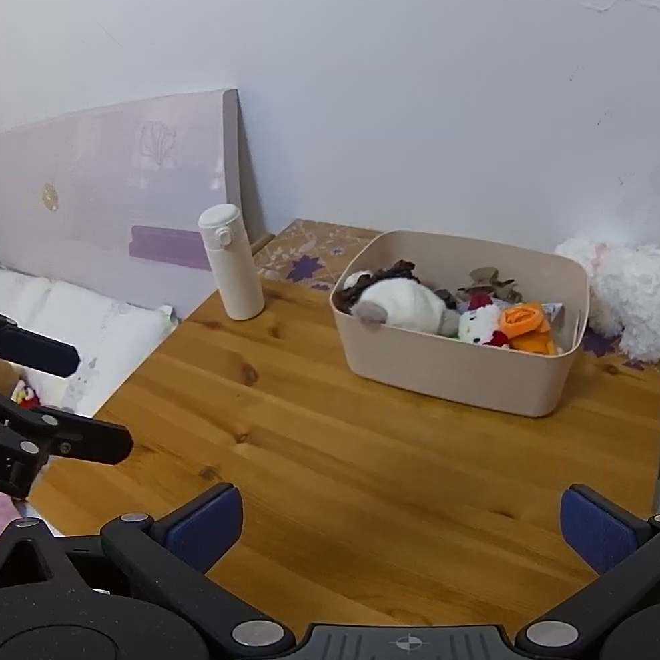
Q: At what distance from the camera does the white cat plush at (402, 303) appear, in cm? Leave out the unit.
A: 54.7
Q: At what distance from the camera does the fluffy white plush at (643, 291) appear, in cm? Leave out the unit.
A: 59.8
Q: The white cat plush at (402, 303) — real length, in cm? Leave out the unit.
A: 11.5
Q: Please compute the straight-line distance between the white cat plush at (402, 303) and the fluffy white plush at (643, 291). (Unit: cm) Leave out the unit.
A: 31.9
